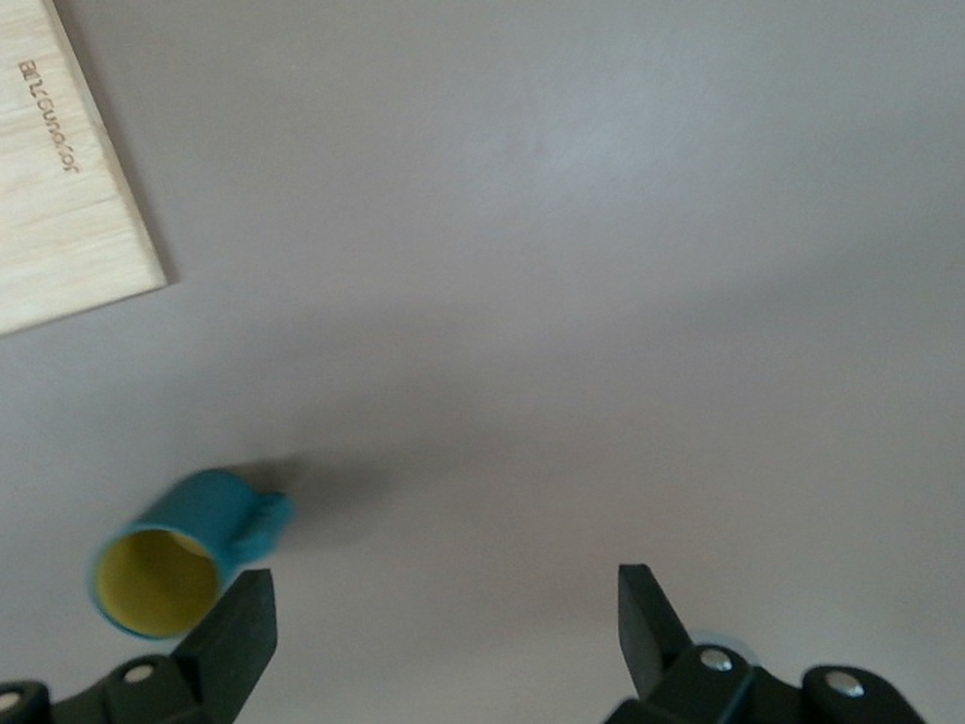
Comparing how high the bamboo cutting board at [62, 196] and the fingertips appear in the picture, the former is higher.
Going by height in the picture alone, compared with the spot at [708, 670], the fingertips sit higher.
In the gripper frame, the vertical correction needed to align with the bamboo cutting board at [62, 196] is 145 mm up.
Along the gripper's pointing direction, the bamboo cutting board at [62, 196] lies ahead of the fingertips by 242 mm.
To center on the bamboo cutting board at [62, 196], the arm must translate left.
